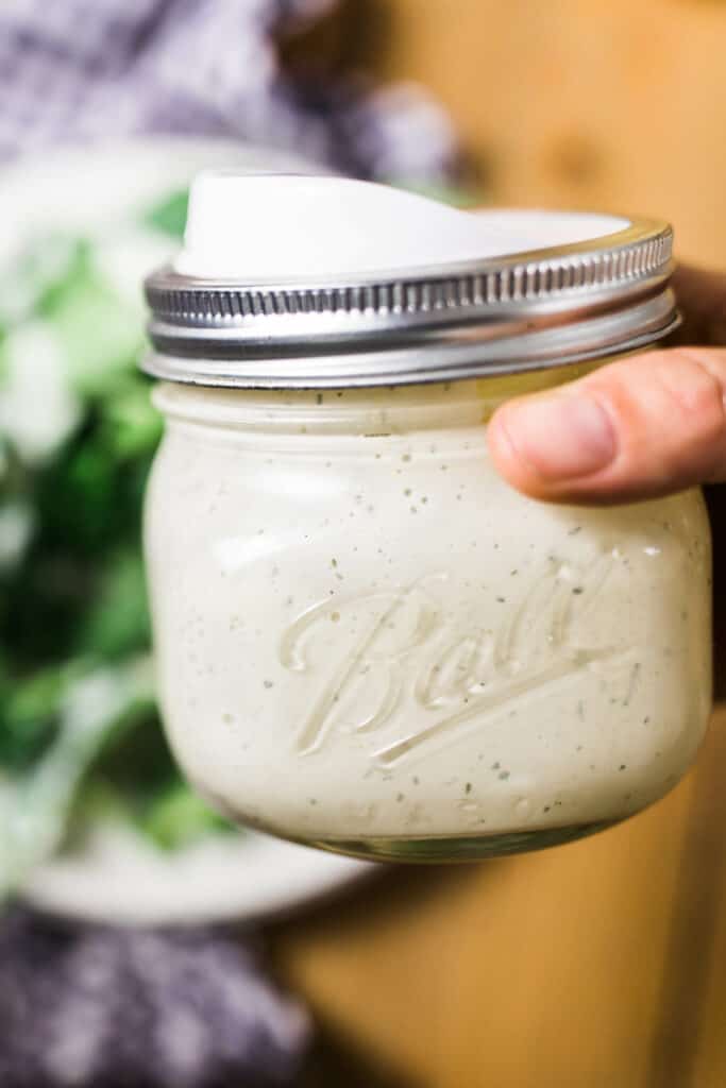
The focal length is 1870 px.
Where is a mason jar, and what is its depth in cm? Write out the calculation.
Pixel: (412, 554)
Edges: (336, 184), (484, 853)
Size in pixels = √((484 − 336)² + (853 − 184)²) = 685 px
Physical size ≈ 11.4 cm
Depth = focal length × physical size ÷ size in pixels = 1870 × 11.4 ÷ 685 = 31.1 cm
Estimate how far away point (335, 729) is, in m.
0.314
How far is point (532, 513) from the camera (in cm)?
30.4
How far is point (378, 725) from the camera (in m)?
0.312
